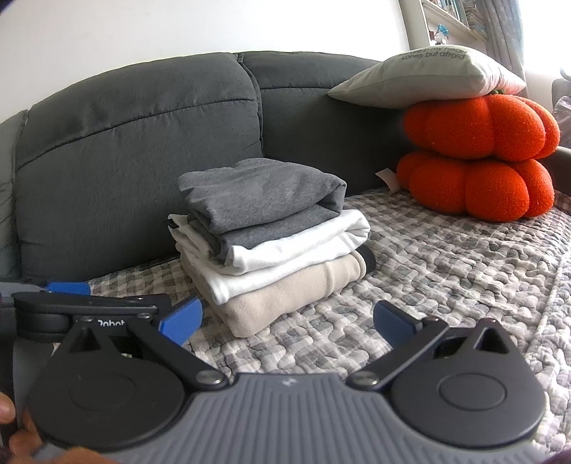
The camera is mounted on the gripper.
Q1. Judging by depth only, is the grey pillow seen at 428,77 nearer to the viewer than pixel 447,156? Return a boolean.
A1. true

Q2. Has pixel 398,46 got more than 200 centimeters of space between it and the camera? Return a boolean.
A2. false

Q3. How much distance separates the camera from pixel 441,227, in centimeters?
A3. 37.1 centimeters

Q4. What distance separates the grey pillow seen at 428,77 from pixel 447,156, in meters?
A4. 0.151 meters

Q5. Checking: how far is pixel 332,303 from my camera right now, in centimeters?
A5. 25.8 centimeters

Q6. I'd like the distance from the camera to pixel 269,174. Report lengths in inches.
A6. 10.4 inches

